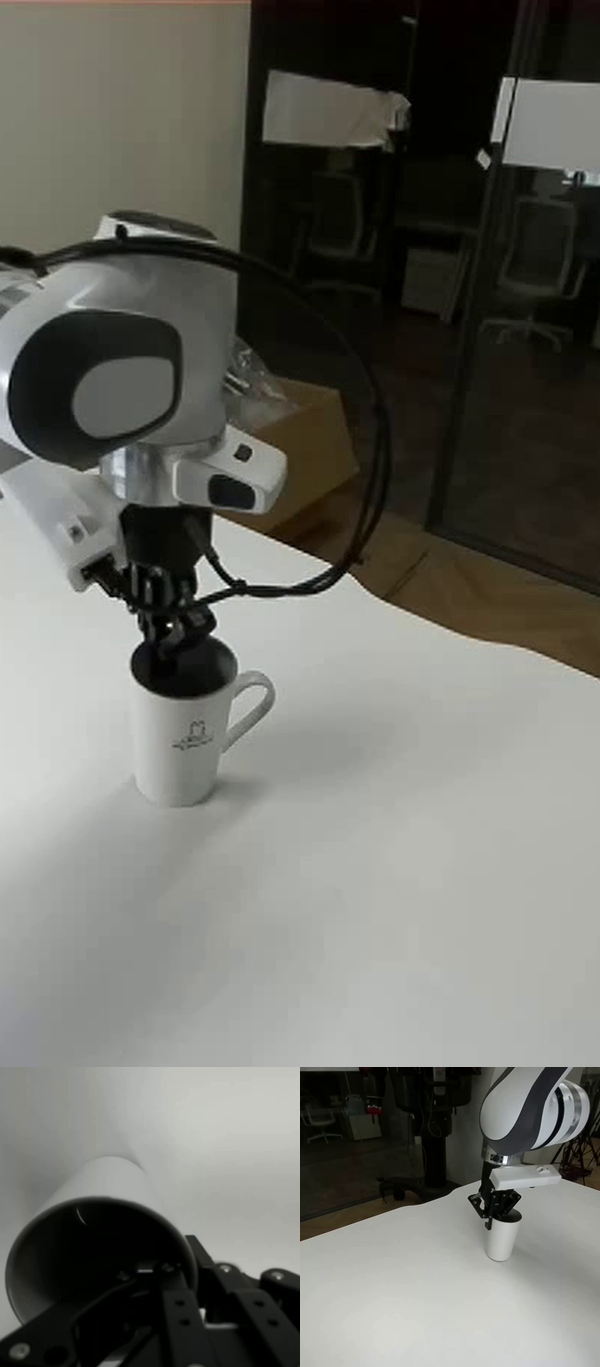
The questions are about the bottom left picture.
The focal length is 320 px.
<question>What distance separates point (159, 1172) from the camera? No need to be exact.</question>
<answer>around 26 cm</answer>
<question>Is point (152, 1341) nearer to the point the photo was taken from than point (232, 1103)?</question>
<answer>yes</answer>
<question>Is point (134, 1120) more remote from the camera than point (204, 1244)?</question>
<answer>no</answer>
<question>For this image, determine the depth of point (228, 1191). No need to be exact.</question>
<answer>around 28 cm</answer>
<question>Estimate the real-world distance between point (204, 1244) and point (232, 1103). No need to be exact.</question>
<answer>around 12 cm</answer>
